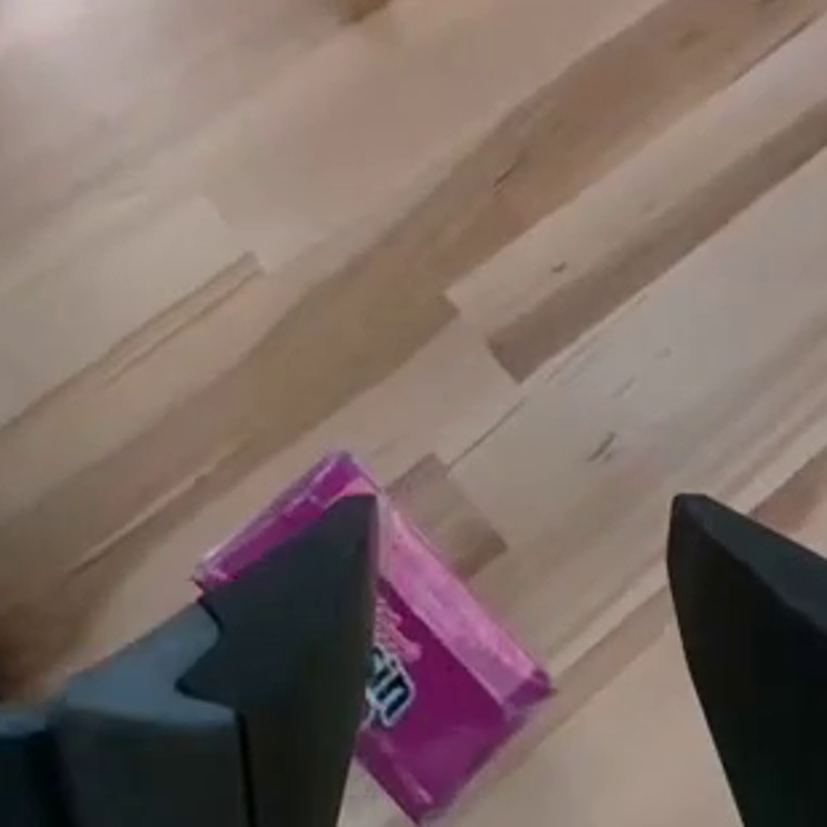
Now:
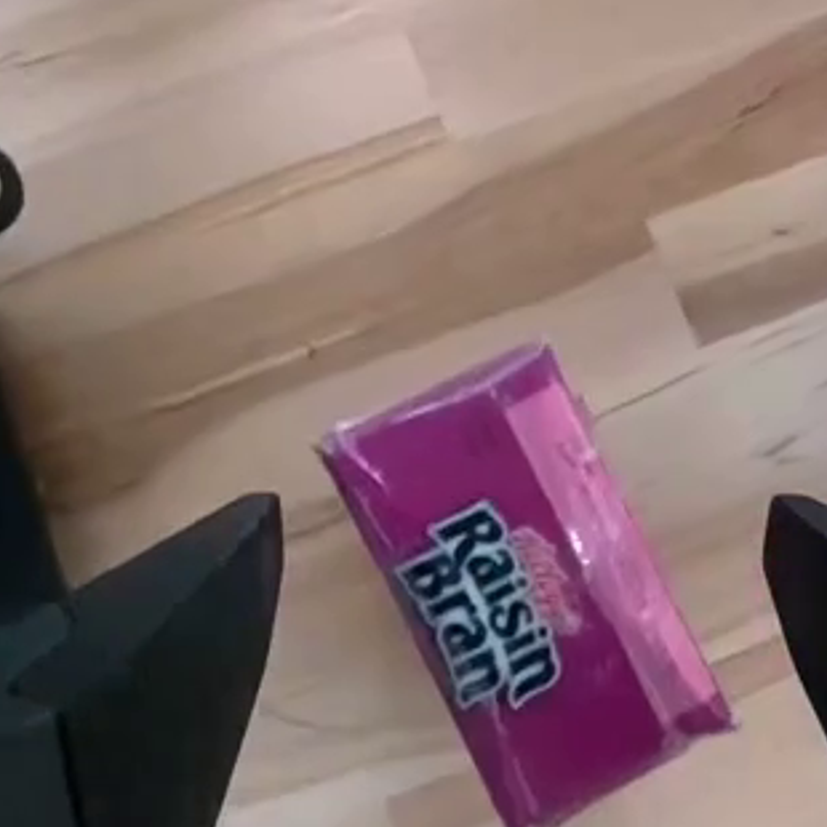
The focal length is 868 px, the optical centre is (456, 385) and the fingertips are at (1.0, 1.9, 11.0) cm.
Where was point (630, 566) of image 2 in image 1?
[448, 594]
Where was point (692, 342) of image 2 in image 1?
[511, 381]
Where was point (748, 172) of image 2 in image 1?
[515, 229]
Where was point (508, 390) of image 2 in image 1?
[320, 493]
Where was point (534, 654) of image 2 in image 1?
[392, 682]
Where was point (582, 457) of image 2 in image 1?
[394, 524]
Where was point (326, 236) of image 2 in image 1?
[181, 380]
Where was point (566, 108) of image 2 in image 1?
[354, 218]
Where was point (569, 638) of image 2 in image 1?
[414, 662]
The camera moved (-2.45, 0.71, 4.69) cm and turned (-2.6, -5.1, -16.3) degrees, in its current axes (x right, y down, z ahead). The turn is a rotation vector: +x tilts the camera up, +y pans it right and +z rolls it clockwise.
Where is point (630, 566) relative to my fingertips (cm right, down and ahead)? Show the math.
Match in image 1: (448, 594)
Lens distortion: small
With the camera's turn undone = (448, 594) rotated by (2.6, 5.1, 16.3) degrees = (472, 554)
Parallax in x = 472 - 630 = -158 px
Pixels from centre = 472 - 456 = 16 px
Depth = (focal length * move right - pixels from centre * move ahead) / parallax = (868 * (-2.45) - 16 * 4.69) / (-158) = (-2126.6 - 75.04) / (-158) = -2201.64 / (-158) = 13.9 cm
Right of the camera = (x - centre x) * depth / focal length = (630 - 456) * 13.9 / 868 = 2.8 cm
Down from the camera = (y - centre y) * depth / focal length = (566 - 385) * 13.9 / 868 = 2.9 cm
Offset = (right, down, depth) - fingertips = (2.8, 2.9, 13.9) - (1.0, 1.9, 11.0) = (1.8, 1.0, 2.9) cm
If I closed now, would that point be between the fingertips? no
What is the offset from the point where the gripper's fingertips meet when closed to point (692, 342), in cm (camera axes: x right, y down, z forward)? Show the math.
Match in image 1: (511, 381)
Lens distortion: small
With the camera's turn undone = (511, 381) rotated by (2.6, 5.1, 16.3) degrees = (593, 369)
Parallax in x = 593 - 692 = -99 px
Pixels from centre = 593 - 456 = 137 px
Depth = (focal length * move right - pixels from centre * move ahead) / parallax = (868 * (-2.45) - 137 * 4.69) / (-99) = (-2126.6 - 642.53) / (-99) = -2769.13 / (-99) = 28.0 cm
Right of the camera = (x - centre x) * depth / focal length = (692 - 456) * 28.0 / 868 = 7.6 cm
Down from the camera = (y - centre y) * depth / focal length = (342 - 385) * 28.0 / 868 = -1.4 cm
Offset = (right, down, depth) - fingertips = (7.6, -1.4, 28.0) - (1.0, 1.9, 11.0) = (6.6, -3.3, 17.0) cm
If I closed now, would that point be between the fingertips? no
